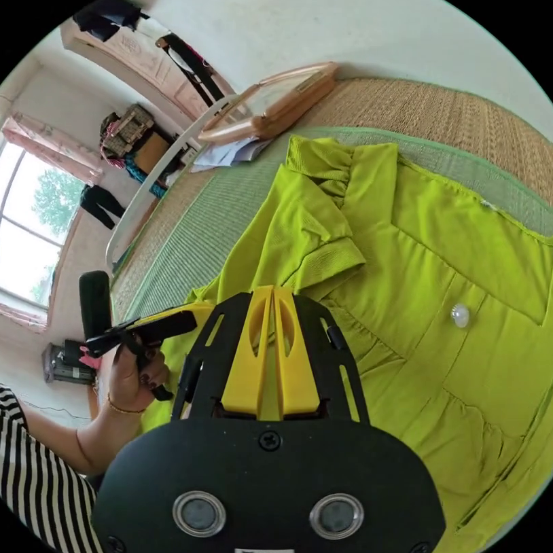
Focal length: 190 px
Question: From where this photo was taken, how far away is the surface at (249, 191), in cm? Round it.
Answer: From where the picture was taken, the surface at (249, 191) is about 36 centimetres away.

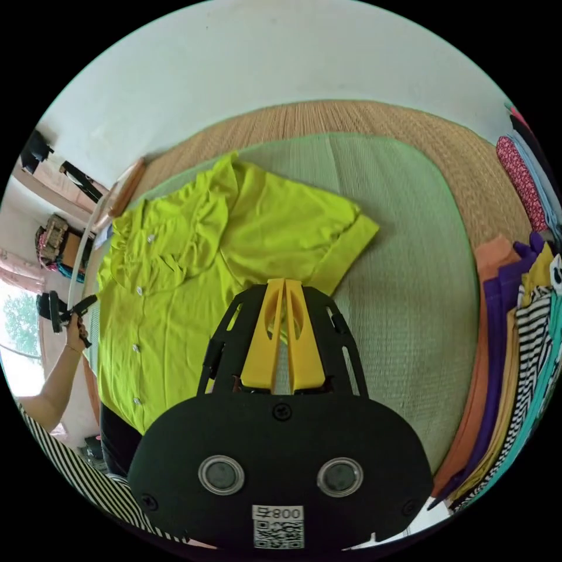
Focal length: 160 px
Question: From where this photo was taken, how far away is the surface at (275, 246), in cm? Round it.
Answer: From where the picture was taken, the surface at (275, 246) is about 24 centimetres away.

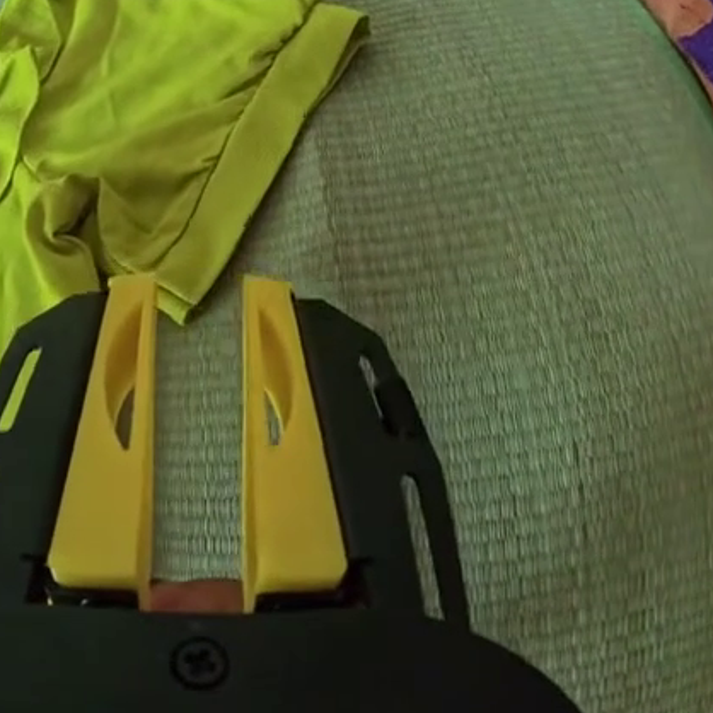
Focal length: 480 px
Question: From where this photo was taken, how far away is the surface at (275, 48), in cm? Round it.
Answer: From where the picture was taken, the surface at (275, 48) is about 25 centimetres away.

